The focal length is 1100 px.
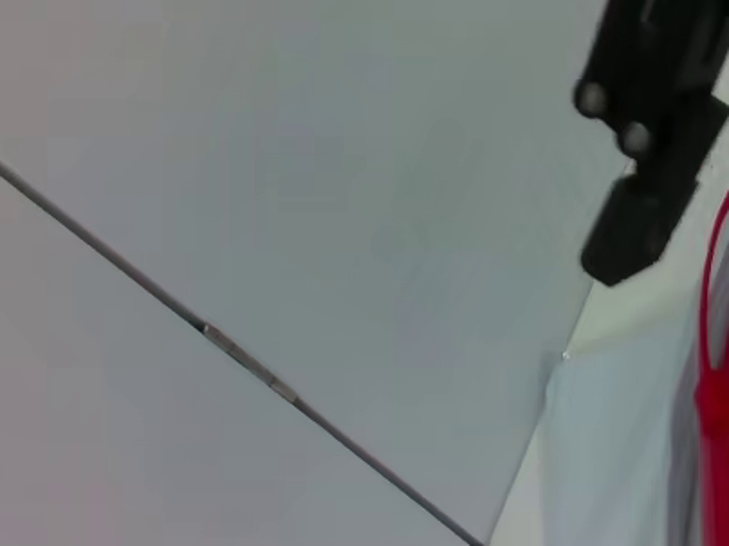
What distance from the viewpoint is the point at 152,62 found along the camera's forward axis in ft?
1.153

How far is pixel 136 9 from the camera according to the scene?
34.7 centimetres

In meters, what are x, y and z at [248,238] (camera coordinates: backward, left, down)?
(-0.374, 0.040, -0.012)

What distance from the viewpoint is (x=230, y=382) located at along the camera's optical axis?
0.371 m

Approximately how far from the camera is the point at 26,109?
0.326 m

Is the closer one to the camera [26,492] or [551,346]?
[26,492]

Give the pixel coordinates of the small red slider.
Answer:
[713,402]

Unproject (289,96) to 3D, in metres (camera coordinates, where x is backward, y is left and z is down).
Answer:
(-0.385, 0.026, -0.062)

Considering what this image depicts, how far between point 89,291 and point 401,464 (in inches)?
5.62

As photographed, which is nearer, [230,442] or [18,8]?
[18,8]

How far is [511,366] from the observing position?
45.9 centimetres

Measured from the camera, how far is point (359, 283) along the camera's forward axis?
405mm

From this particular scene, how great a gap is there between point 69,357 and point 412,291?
5.46 inches

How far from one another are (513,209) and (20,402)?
8.64 inches

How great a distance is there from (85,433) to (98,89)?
10.6cm

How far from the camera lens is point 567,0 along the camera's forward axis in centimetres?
48.3

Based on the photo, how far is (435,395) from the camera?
0.430m

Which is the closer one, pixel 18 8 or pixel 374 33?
pixel 18 8
